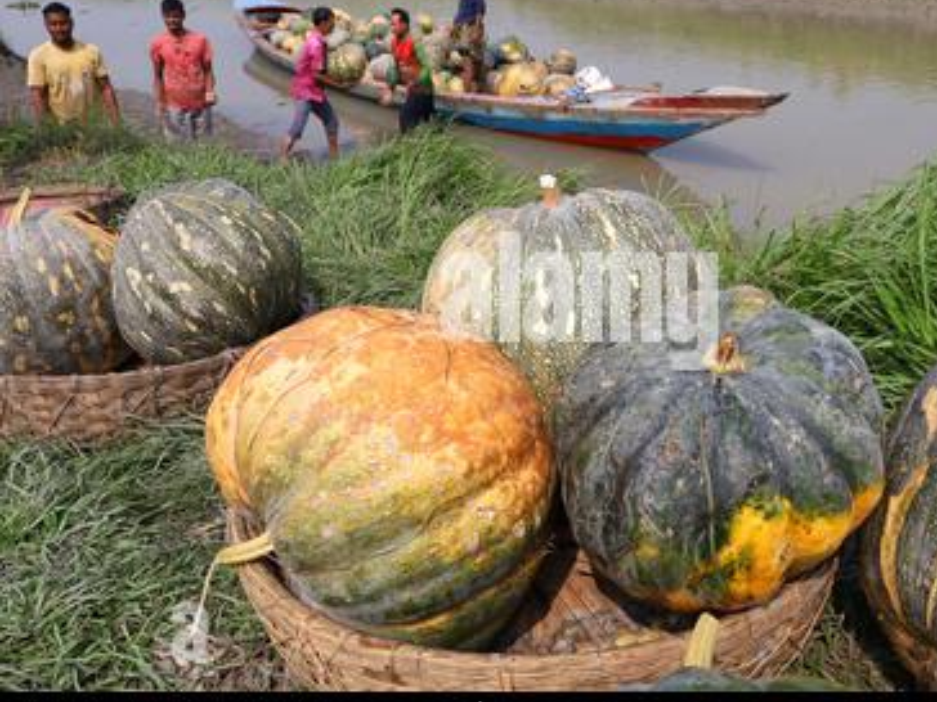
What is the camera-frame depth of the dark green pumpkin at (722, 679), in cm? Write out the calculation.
Edge pixels: (625, 686), (846, 686)
Actual span across the view ≈ 36.9 cm
Span in the image = 846 − 625 = 221 px
Focal length ≈ 990 px
Distance from the camera = focal length × actual span ÷ span in the image = 990 × 36.9 ÷ 221 = 165.3 cm
